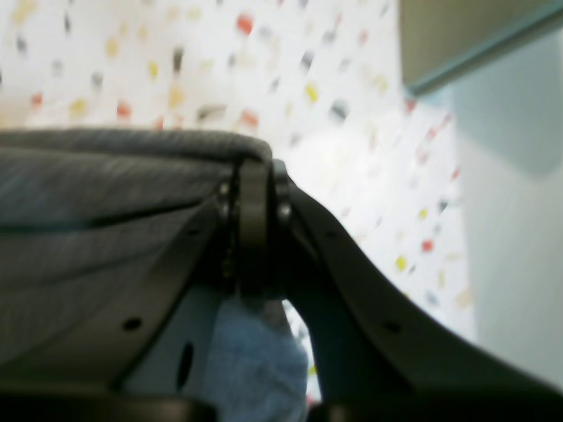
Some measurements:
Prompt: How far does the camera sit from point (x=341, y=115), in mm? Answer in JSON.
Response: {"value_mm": 229}

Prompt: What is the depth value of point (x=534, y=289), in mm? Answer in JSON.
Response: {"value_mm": 286}

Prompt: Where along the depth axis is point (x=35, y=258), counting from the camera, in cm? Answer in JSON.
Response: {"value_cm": 13.2}

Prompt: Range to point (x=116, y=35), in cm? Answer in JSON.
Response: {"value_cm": 17.6}

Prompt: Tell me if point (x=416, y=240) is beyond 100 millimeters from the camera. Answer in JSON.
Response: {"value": true}

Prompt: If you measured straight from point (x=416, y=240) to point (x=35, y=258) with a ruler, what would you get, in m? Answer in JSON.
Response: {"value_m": 0.235}

